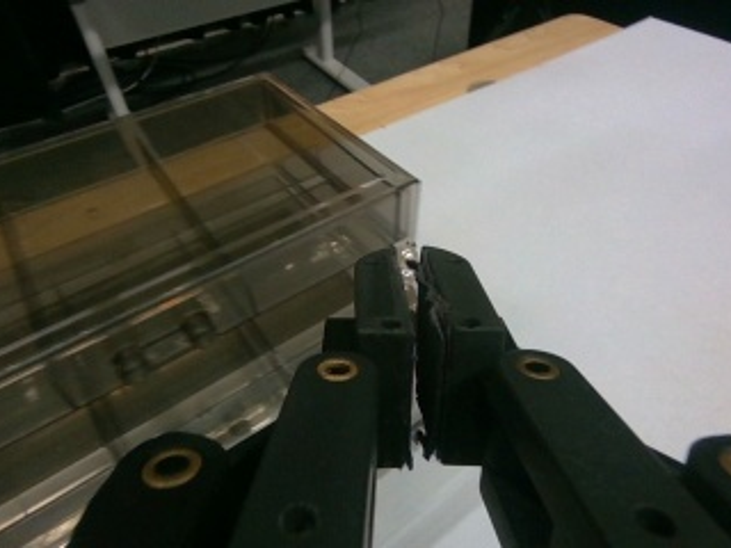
<question>camera to pixel (704, 135) distance pls</question>
<answer>approx. 41.3 cm</answer>
<question>Is the camera closer to pixel (307, 336) than to pixel (455, 364)? (yes/no)</question>
<answer>no</answer>
<question>How much farther than pixel (229, 147) is pixel (394, 30) from the camera?</question>
<answer>approx. 178.4 cm</answer>
<question>Is pixel (243, 418) nearer than 10 cm to the camera or not? (yes/no)</question>
<answer>no</answer>
<question>Tell me how far into the scene pixel (366, 62) sits, measured from the camera.</question>
<answer>approx. 186.3 cm</answer>
<question>Give an estimate of the distance between pixel (243, 418) and pixel (455, 364).</question>
<answer>approx. 17.1 cm</answer>
<question>What is the distance between pixel (704, 135) and pixel (394, 30), measured point to point?</question>
<answer>approx. 187.9 cm</answer>
